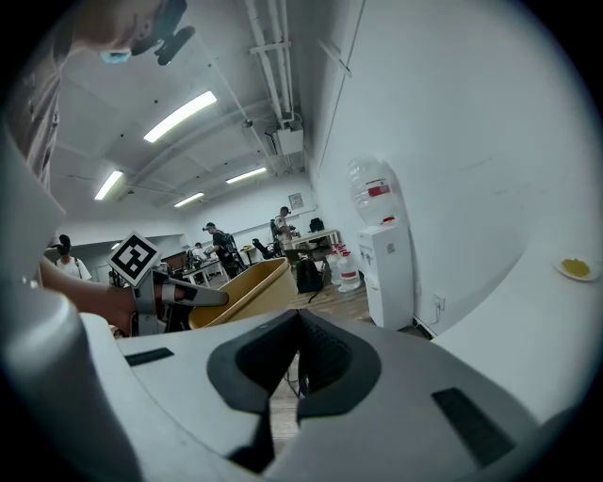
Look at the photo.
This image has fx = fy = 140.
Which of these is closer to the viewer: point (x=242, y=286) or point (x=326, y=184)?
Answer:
point (x=242, y=286)
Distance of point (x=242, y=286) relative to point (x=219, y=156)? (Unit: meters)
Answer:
4.43
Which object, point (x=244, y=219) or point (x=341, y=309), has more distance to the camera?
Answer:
point (x=244, y=219)
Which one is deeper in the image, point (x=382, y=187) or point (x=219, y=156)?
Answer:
point (x=219, y=156)
